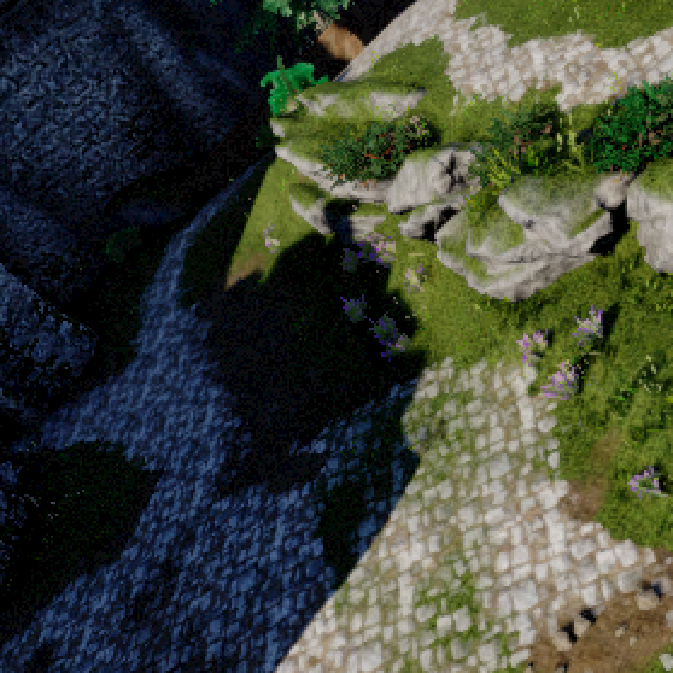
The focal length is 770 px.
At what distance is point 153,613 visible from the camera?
16.4 metres

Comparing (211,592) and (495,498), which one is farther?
(211,592)

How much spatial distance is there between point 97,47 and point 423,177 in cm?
2023

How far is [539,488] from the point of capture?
12.2 m

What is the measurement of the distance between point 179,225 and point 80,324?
5.70m

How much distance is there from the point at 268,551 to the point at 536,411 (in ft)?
19.7

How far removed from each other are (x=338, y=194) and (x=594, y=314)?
10749mm

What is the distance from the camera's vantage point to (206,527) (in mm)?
17664

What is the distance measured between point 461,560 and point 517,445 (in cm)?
239

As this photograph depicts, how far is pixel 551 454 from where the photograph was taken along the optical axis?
12.6m

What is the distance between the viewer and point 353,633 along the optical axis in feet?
40.8

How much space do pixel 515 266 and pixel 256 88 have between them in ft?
69.7

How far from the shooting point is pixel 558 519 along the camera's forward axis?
11.5m

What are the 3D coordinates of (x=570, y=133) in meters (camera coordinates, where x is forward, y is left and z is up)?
(14.40, -4.30, 3.58)

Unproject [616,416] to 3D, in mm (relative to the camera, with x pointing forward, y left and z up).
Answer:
(12073, -4580, -1270)

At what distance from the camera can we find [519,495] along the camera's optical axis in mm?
12381

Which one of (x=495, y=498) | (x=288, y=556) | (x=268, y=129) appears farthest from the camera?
(x=268, y=129)

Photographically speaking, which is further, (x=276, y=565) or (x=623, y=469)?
(x=276, y=565)

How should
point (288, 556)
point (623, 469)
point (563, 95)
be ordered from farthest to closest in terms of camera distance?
point (563, 95) > point (288, 556) > point (623, 469)

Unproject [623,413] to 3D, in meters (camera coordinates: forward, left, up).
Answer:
(11.96, -4.66, -1.22)

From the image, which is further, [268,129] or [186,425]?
[268,129]

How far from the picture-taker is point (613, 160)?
1328 cm

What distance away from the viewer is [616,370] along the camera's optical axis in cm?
1260
